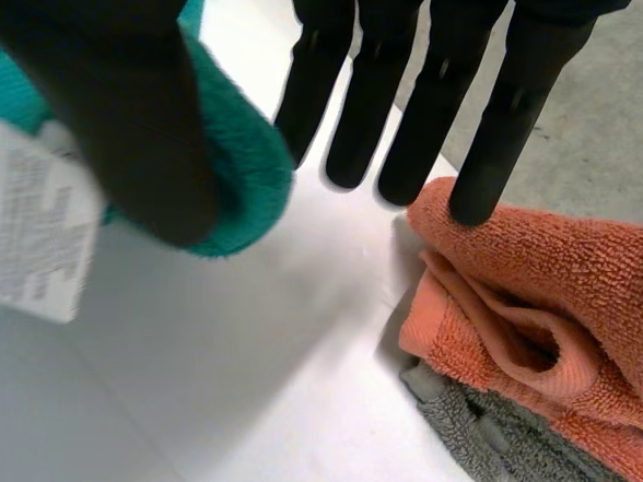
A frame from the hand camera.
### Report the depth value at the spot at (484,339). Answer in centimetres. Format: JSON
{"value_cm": 19.3}

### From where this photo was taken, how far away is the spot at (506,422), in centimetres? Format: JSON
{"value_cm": 21.6}

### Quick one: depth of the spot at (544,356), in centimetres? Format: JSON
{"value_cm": 17.5}

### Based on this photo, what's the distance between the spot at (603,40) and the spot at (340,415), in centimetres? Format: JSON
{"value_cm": 52.2}

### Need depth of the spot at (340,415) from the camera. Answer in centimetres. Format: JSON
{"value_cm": 19.6}

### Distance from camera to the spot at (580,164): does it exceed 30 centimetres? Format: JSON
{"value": true}

